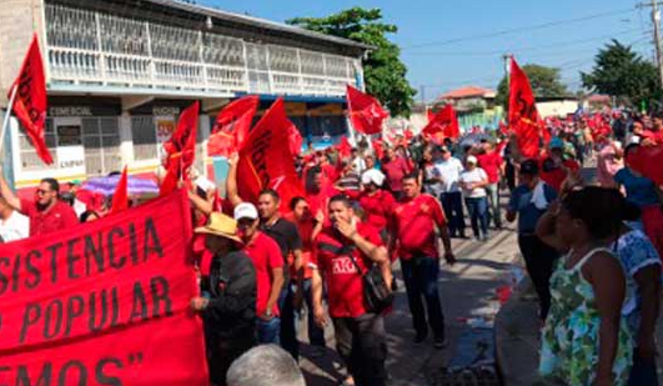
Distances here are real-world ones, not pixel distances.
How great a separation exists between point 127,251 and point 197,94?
18748 millimetres

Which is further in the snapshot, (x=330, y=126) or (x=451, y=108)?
(x=330, y=126)

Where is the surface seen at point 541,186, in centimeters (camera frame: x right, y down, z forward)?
(198, -6, 717)

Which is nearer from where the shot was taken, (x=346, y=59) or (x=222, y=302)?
(x=222, y=302)

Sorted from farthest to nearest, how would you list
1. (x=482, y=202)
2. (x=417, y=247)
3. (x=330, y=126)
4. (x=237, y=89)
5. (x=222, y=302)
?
(x=330, y=126) > (x=237, y=89) > (x=482, y=202) > (x=417, y=247) > (x=222, y=302)

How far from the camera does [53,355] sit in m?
4.79

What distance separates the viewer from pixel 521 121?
10.8 meters

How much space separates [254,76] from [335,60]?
29.2 ft

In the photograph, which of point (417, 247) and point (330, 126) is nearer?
point (417, 247)

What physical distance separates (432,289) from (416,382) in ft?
3.32

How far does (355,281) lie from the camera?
5.25m

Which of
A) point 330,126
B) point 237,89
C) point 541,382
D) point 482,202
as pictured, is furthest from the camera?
point 330,126

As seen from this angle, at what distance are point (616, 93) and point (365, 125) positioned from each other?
50659 millimetres

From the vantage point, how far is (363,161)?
16729 millimetres

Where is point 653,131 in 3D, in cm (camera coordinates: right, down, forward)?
(478, -92, 1132)

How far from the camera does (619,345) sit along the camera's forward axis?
3.64 metres

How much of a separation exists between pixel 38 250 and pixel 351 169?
8445 mm

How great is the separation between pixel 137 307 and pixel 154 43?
18.5 meters

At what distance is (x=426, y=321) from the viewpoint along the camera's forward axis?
7.43m

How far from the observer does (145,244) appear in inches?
195

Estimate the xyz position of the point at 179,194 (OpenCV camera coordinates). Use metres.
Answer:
(-1.03, 0.01, 4.99)

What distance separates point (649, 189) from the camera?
7735 millimetres

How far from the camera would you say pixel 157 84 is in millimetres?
21795
